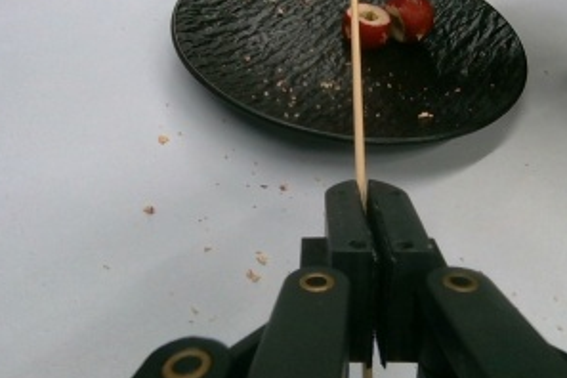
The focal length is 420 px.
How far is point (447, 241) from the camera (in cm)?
18.1
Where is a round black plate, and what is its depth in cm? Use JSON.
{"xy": [258, 39], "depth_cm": 24.7}
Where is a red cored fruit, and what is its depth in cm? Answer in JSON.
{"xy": [409, 6], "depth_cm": 24.0}
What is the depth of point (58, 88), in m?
0.22
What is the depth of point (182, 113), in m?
0.21
